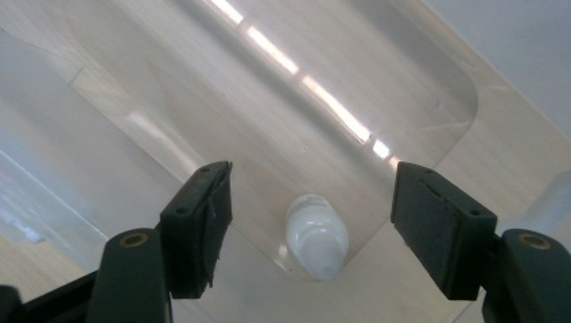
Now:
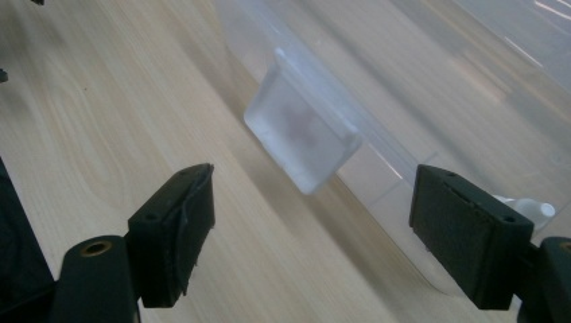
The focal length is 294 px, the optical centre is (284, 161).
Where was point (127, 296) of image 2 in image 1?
on the gripper
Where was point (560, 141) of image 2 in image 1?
[442, 79]
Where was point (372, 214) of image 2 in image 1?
hidden
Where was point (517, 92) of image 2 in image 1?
[395, 13]
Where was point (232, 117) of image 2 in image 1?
[25, 124]
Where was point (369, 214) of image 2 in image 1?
hidden
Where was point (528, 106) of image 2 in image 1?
[407, 34]
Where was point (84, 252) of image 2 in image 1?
on the gripper
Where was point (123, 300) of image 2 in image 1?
on the gripper
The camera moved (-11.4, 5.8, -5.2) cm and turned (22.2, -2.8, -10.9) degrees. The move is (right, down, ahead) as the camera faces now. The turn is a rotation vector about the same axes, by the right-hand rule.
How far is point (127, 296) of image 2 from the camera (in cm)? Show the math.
Same point in image 1: it moves with the camera, so can't triangulate
Depth by eye: about 5.1 cm
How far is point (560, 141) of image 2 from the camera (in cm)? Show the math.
Same point in image 1: (442, 79)
Lens distortion: small
Corrected for the turn = (442, 79) rotated by (-22.2, 2.8, 10.9) degrees = (461, 227)
Parallax in x = 461 - 560 = -99 px
Pixels from centre = 461 - 284 = 177 px
Depth = (focal length * move right - pixels from centre * move ahead) / parallax = (294 * (-11.4) - 177 * (-5.2)) / (-99) = (-3351.6 - (-920.4)) / (-99) = -2431.2 / (-99) = 24.6 cm
